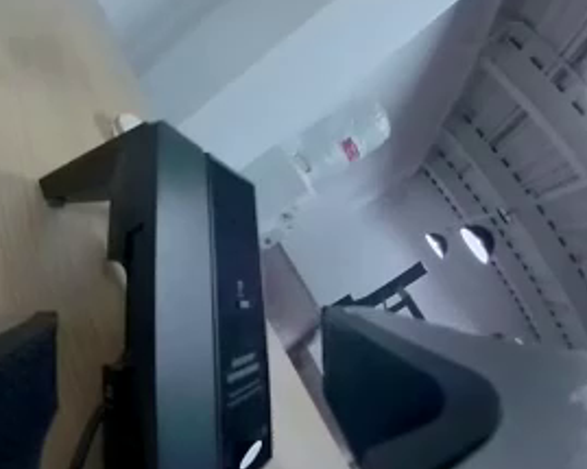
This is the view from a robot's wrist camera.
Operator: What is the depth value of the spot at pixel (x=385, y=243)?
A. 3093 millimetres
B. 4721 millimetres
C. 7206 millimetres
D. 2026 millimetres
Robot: B. 4721 millimetres
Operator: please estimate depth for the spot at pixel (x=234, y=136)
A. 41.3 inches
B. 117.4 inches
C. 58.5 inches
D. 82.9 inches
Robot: A. 41.3 inches
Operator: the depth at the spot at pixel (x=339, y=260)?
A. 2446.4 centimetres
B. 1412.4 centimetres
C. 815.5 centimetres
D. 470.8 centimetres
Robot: D. 470.8 centimetres
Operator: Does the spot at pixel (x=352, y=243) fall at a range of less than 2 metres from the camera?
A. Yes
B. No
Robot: B. No
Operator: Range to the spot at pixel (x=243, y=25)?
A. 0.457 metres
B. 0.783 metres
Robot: B. 0.783 metres
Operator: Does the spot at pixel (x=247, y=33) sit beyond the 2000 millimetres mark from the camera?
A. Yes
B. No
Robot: B. No
